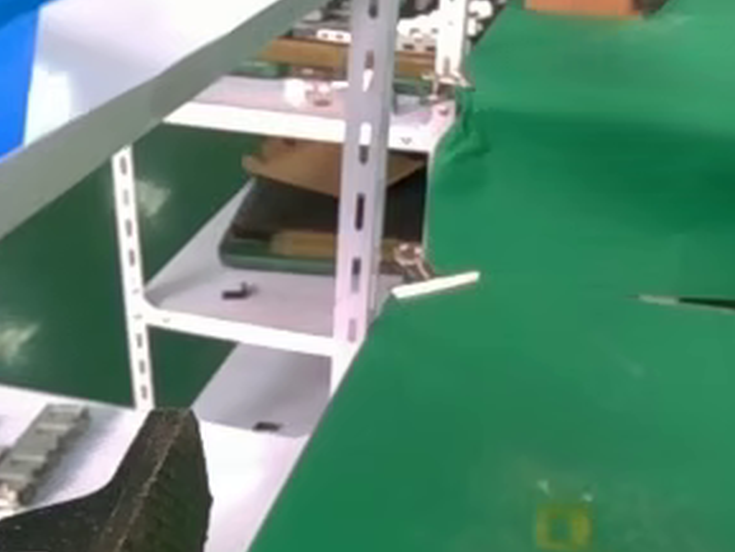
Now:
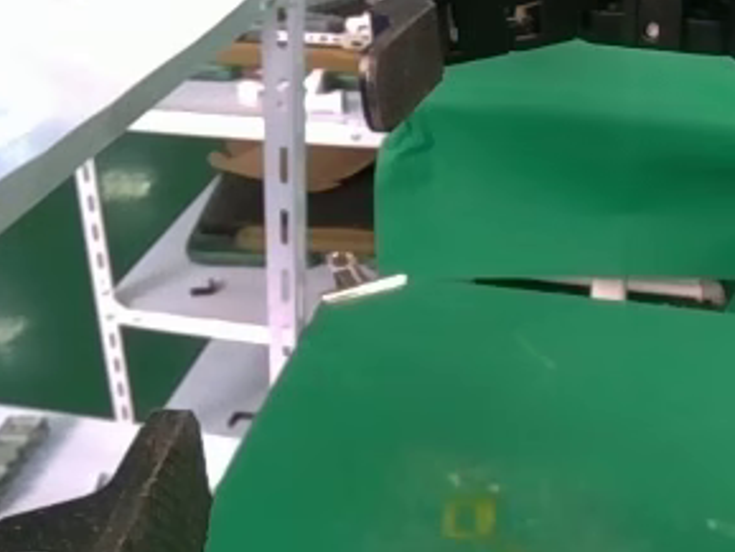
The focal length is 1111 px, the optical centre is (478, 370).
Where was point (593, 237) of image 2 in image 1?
[655, 254]
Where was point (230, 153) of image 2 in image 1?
[264, 157]
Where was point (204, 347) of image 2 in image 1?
[230, 352]
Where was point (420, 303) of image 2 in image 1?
[496, 301]
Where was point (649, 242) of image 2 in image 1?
[713, 261]
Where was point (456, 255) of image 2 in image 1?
[516, 263]
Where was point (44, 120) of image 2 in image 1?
[142, 51]
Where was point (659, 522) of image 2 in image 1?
out of view
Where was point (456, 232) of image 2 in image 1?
[510, 240]
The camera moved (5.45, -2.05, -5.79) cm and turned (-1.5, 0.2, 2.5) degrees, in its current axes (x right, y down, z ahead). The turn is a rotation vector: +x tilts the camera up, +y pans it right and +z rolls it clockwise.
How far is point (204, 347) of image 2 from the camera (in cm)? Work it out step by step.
In image 1: (230, 352)
Lens distortion: small
Corrected for the turn = (230, 352) rotated by (1.5, -0.2, -2.5) degrees = (225, 334)
Parallax in x = 225 - 204 = 21 px
Pixels from centre = 225 - 478 = -253 px
Depth = (focal length * move right - pixels from centre * move ahead) / parallax = (1111 * 5.45 - (-253) * (-5.79)) / 21 = (6054.95 - 1464.87) / 21 = 4590.08 / 21 = 218.6 cm
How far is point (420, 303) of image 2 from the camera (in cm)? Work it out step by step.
In image 1: (496, 301)
Lens distortion: small
Corrected for the turn = (496, 301) rotated by (1.5, -0.2, -2.5) degrees = (488, 271)
Parallax in x = 488 - 420 = 68 px
Pixels from centre = 488 - 478 = 10 px
Depth = (focal length * move right - pixels from centre * move ahead) / parallax = (1111 * 5.45 - 10 * (-5.79)) / 68 = (6054.95 - (-57.9)) / 68 = 6112.85 / 68 = 89.9 cm
